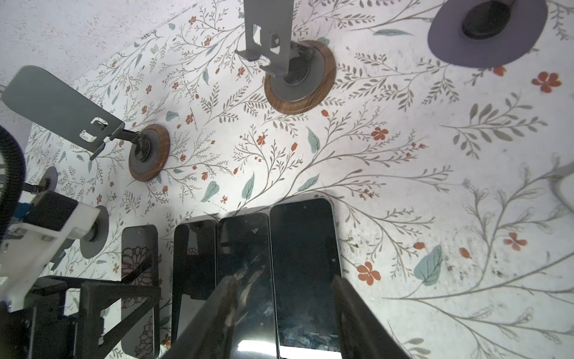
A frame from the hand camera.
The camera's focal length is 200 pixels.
Please tell me the depth of pixel [208, 76] as seen from the camera. Give it in centimetres. Number only.
32.5

Is pixel [417, 337] or is pixel [215, 254] the farther one from the camera?
pixel [215, 254]

Tell me how far into the scene pixel [346, 250] sits, measured from the camera. Give it in centimetres. Number only.
19.4

How far from pixel [508, 92] is pixel [187, 48] in centimetres? Number only.
44.1

How far does pixel [508, 92] lie from the point of view of this shot in centimetres? Number only.
17.1

Give me the depth of pixel [187, 48]. Give it in centimetres. Number only.
36.3

Estimate depth: pixel [81, 329]. Give it in centimetres. Number only.
16.7

